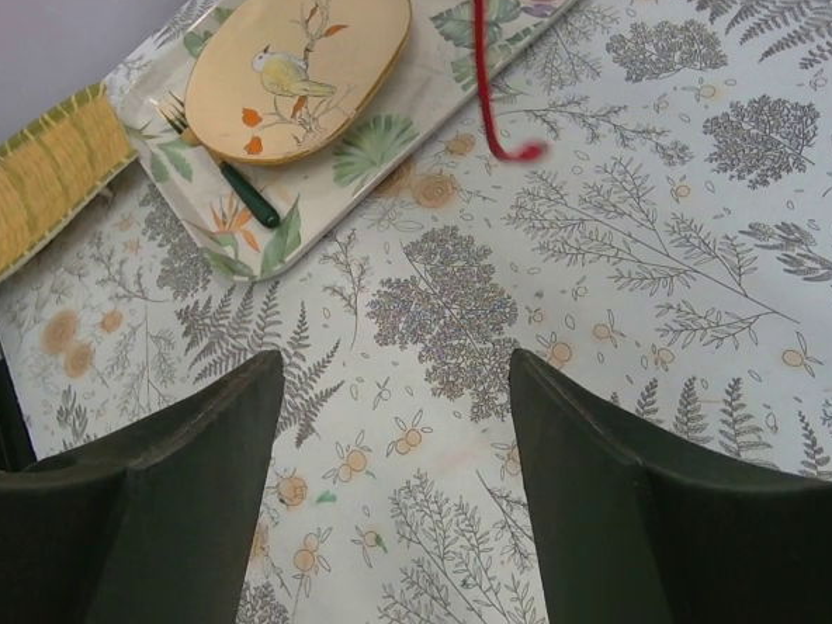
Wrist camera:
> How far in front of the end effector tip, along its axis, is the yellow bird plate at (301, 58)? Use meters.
0.360 m.
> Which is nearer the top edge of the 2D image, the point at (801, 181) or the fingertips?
The point at (801, 181).
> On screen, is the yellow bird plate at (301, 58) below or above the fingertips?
Above.
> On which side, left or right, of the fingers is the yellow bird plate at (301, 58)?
Left.
